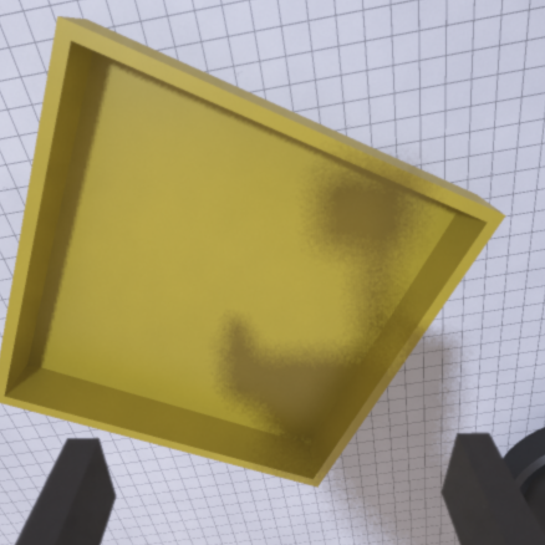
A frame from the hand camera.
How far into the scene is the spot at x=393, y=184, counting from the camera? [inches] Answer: about 8.3 inches
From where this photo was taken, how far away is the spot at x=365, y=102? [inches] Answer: about 7.8 inches
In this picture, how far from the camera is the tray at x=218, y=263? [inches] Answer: about 8.9 inches
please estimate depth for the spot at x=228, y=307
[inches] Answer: about 9.4 inches
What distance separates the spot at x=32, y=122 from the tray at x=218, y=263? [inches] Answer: about 4.0 inches
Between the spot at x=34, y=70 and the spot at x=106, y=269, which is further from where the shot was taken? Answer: the spot at x=106, y=269
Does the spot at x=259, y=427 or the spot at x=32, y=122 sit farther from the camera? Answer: the spot at x=259, y=427
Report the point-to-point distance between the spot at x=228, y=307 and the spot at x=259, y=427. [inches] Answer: about 3.4 inches
